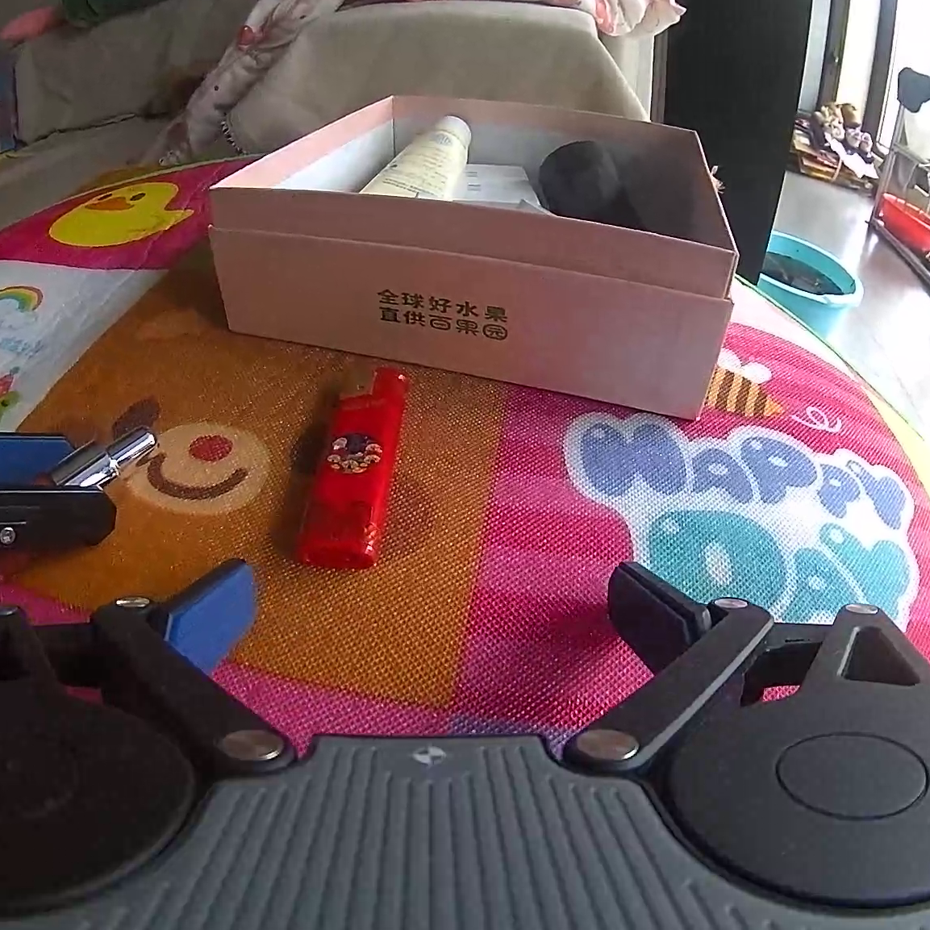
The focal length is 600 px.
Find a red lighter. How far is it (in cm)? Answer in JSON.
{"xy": [342, 527], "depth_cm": 16.3}
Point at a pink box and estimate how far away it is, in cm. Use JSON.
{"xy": [548, 302], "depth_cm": 19.8}
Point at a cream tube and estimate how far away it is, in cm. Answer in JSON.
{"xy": [427, 167], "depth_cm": 29.2}
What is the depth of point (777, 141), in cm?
82.1
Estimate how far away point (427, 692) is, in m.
0.136
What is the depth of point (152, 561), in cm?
16.4
